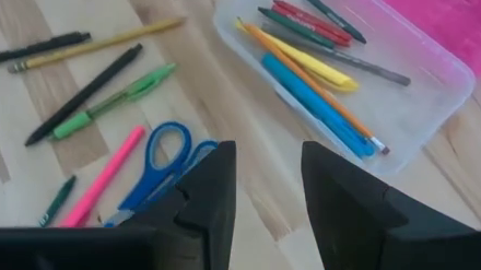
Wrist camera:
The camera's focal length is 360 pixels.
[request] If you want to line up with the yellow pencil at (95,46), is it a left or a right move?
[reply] left
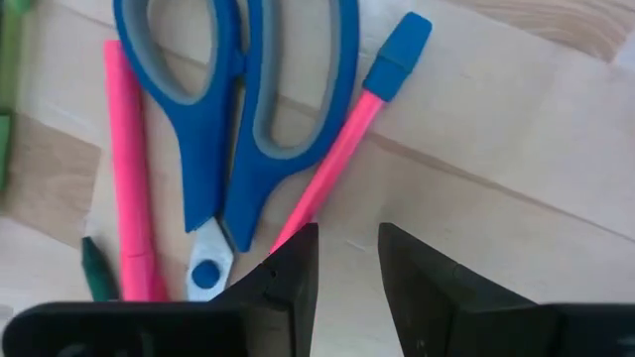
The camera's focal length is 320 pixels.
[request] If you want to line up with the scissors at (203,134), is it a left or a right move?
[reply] left
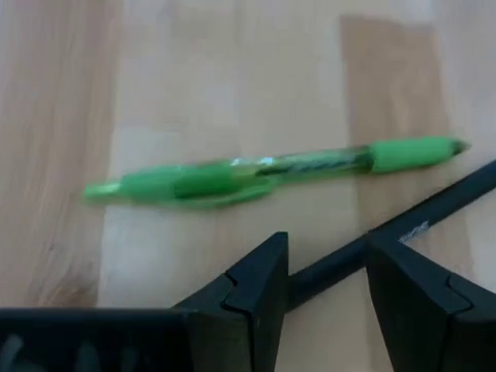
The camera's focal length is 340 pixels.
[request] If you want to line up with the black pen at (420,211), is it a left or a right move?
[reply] right
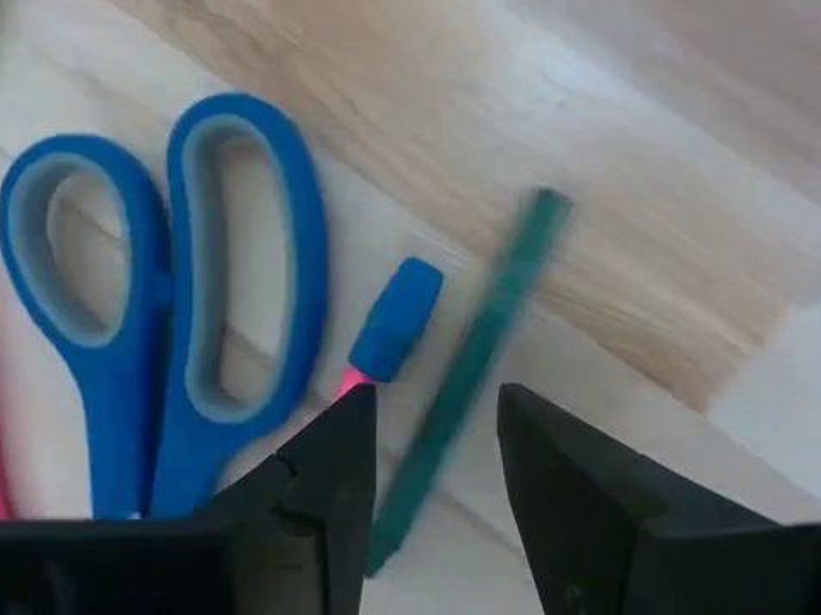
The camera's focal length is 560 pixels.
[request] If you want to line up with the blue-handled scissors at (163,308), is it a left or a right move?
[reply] left
